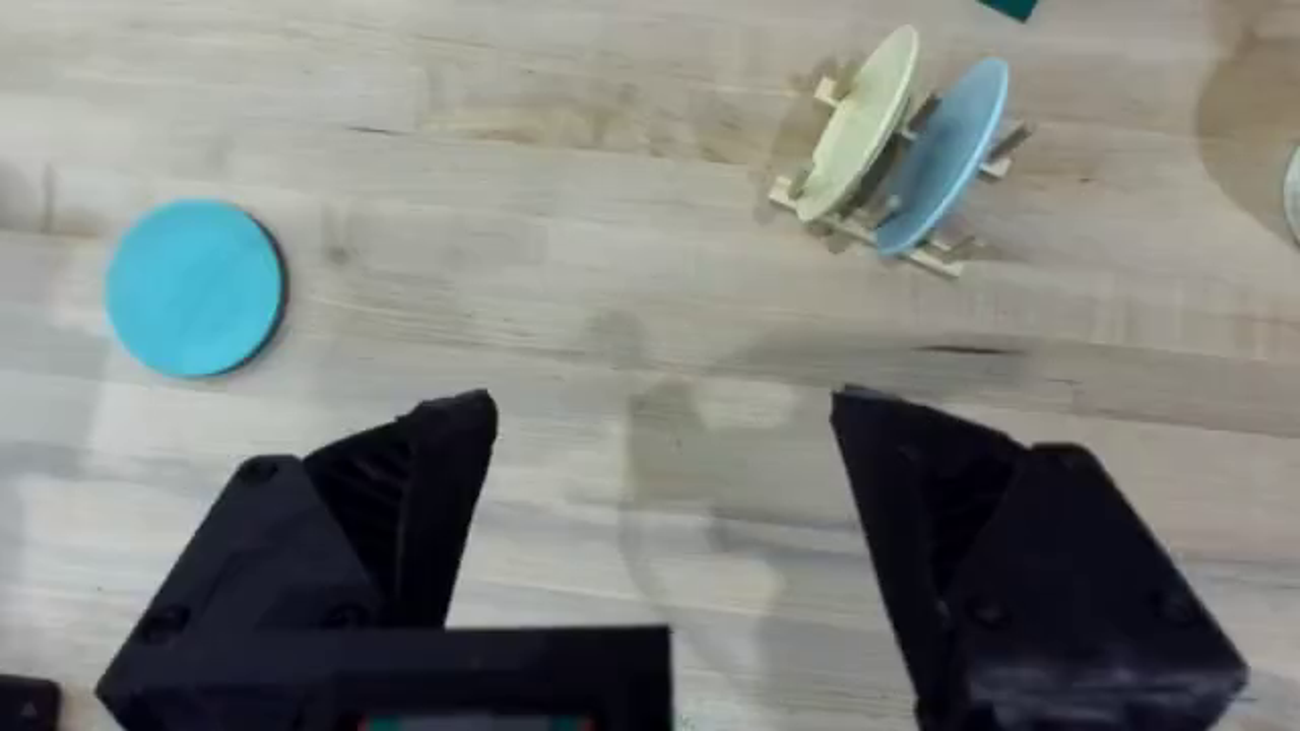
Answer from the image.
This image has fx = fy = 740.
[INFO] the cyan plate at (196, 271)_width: 11.9 cm.
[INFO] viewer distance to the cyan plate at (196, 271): 48.3 cm.
